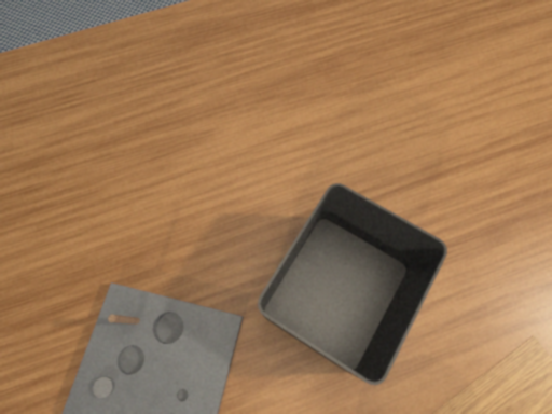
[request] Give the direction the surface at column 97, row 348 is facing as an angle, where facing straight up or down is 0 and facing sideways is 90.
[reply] 0 deg
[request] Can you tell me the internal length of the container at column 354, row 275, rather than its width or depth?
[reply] 11.2 cm
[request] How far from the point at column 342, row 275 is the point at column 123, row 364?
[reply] 21.4 cm
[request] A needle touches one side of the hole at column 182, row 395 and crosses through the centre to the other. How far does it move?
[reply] 1.0 cm
